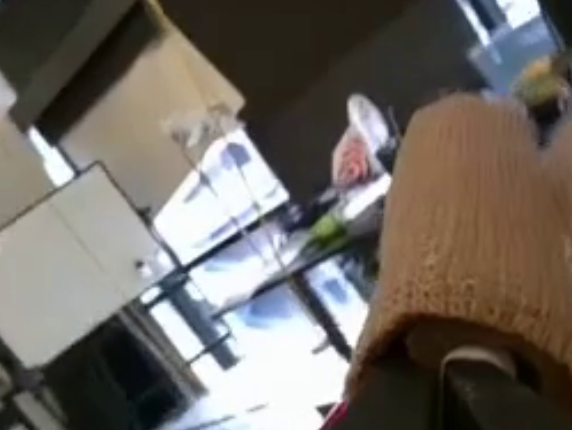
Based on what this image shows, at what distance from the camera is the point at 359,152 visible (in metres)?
3.599

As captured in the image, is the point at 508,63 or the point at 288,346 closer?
the point at 508,63

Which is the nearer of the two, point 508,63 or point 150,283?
point 508,63

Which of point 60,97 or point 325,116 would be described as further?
point 60,97

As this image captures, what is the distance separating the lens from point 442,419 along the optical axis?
8.7cm

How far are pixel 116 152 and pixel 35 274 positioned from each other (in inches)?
35.25

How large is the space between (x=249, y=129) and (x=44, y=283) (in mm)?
1556

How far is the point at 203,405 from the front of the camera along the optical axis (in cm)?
503.2

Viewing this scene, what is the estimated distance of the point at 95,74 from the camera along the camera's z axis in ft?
15.239

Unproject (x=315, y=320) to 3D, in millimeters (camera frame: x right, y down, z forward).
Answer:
(135, 461, 3209)

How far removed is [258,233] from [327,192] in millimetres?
619

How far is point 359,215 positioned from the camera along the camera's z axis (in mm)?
2611

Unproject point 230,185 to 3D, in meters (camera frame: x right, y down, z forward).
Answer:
(-0.309, -0.168, 4.394)

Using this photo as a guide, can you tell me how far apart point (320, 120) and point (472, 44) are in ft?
2.986

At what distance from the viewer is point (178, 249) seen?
479.4 centimetres

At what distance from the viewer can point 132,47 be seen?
4.431m

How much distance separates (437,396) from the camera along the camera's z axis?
0.084 meters
